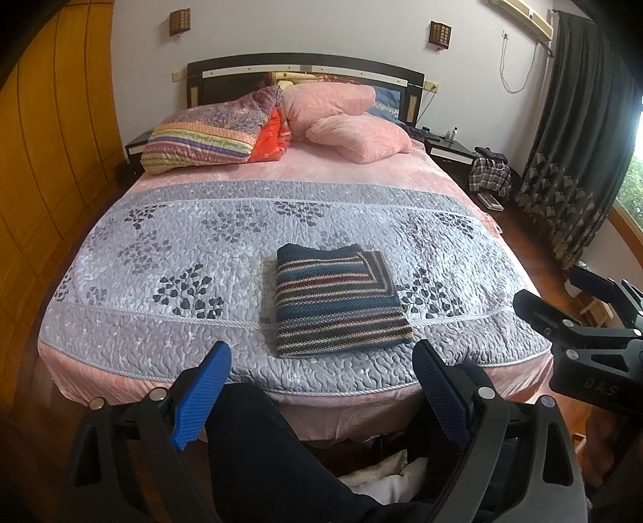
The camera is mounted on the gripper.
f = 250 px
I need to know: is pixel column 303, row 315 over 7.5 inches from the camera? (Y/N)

Y

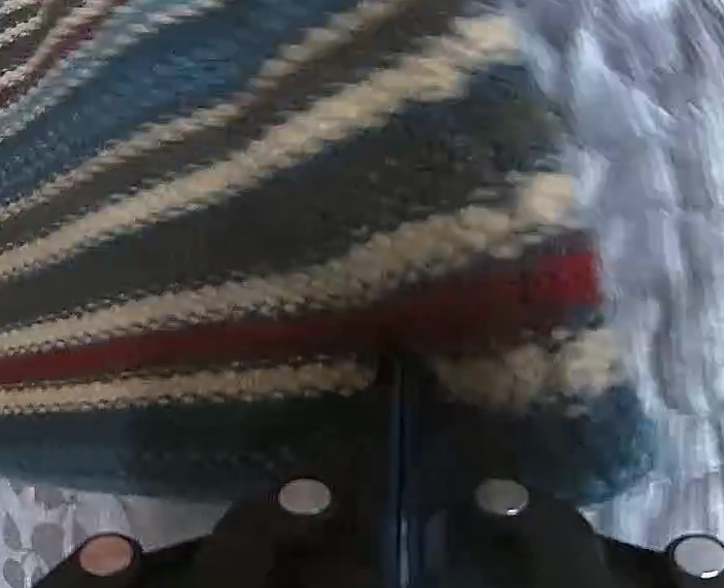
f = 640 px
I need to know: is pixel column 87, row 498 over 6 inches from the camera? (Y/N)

Y

